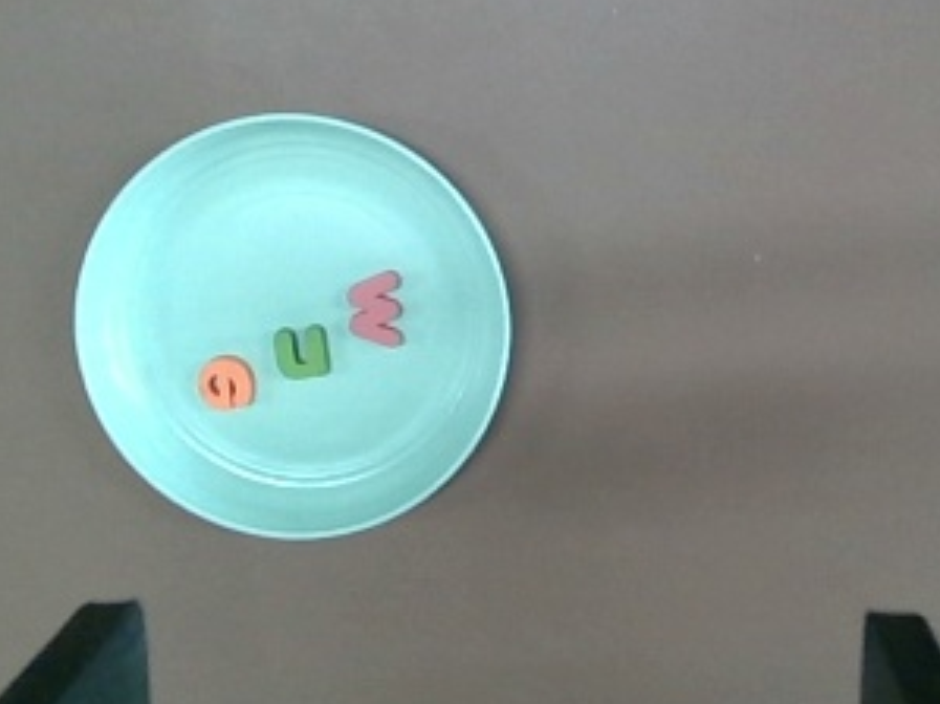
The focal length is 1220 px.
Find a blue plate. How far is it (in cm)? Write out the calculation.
Location: (290, 284)
Edge pixels: (77, 328), (507, 328)
Size in the image = 507 - 77 = 430 px
True size ~ 19.7 cm
Depth = focal length * true size / size in the image = 1220 * 19.7 / 430 = 55.9 cm
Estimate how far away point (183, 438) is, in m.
0.576
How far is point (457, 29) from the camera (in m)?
0.563
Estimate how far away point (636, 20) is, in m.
0.563
